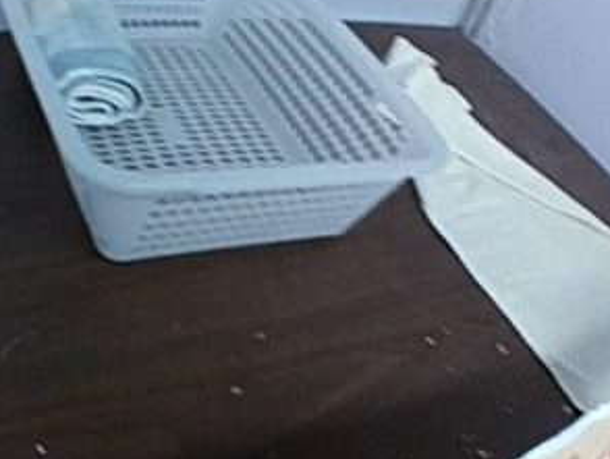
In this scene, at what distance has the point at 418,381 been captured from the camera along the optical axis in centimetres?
45.9

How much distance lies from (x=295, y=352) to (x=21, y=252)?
187 mm

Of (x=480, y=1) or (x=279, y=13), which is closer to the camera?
(x=279, y=13)

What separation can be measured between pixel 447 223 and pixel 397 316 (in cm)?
13.3

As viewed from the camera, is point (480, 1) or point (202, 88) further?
point (480, 1)

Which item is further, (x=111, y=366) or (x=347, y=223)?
(x=347, y=223)

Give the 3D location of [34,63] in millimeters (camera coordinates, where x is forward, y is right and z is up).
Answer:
(395, -159, 105)

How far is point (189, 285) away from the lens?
448 millimetres

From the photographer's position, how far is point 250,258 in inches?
19.09

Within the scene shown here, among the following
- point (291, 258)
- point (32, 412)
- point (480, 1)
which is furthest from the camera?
point (480, 1)

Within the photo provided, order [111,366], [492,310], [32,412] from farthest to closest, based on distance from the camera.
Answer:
[492,310]
[111,366]
[32,412]

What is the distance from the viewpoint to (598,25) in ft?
2.862

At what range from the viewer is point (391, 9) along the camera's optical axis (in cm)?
90.8

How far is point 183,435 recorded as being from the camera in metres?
0.367

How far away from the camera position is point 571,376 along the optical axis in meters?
0.519

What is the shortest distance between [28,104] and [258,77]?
20.5 centimetres

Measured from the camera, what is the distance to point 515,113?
32.32 inches

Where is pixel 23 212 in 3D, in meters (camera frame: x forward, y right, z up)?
(0.444, -0.188, 0.015)

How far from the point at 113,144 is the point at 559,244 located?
414 mm

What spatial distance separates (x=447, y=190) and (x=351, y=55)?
162 mm

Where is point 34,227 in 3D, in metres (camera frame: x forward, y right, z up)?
(0.437, -0.177, 0.005)

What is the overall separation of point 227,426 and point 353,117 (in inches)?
10.41

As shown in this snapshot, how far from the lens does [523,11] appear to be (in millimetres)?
964
